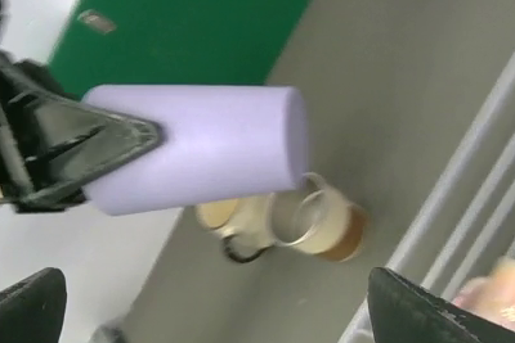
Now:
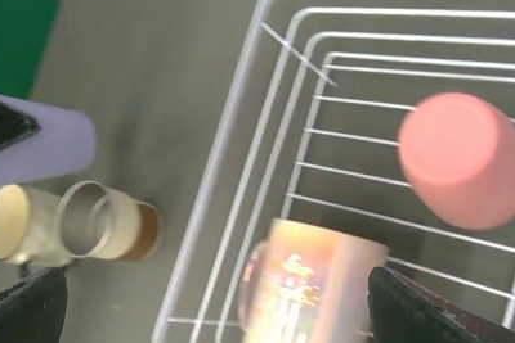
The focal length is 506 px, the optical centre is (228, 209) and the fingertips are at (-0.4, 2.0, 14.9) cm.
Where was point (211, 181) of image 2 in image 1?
[438, 203]
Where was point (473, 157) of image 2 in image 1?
out of view
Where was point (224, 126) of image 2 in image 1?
[467, 146]
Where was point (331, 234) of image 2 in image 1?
out of view
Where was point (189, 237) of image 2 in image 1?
[400, 255]
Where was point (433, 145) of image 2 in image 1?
out of view
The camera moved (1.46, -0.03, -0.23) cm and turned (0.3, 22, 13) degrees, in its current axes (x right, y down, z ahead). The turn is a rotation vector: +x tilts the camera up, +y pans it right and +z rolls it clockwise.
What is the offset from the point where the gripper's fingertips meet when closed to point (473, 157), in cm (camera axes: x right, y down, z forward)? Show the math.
In image 1: out of view, so can't triangulate
Estimated depth ≈ 26.9 cm
Right of the camera = (x - centre x) * depth / focal length = (473 - 228) * 26.9 / 506 = 13.0 cm
Down from the camera = (y - centre y) * depth / focal length = (157 - 209) * 26.9 / 506 = -2.8 cm
From the fingertips = (right, down, depth) - fingertips = (13.0, -2.8, 26.9) - (-0.4, 2.0, 14.9) = (13.4, -4.8, 12.0) cm
If I closed now, would that point be between the fingertips? no
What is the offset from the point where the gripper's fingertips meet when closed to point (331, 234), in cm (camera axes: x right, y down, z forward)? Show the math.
In image 1: out of view, so can't triangulate
Estimated depth ≈ 33.5 cm
Right of the camera = (x - centre x) * depth / focal length = (331 - 228) * 33.5 / 506 = 6.8 cm
Down from the camera = (y - centre y) * depth / focal length = (234 - 209) * 33.5 / 506 = 1.7 cm
From the fingertips = (right, down, depth) - fingertips = (6.8, 1.7, 33.5) - (-0.4, 2.0, 14.9) = (7.2, -0.3, 18.6) cm
If I closed now, would that point be between the fingertips? no
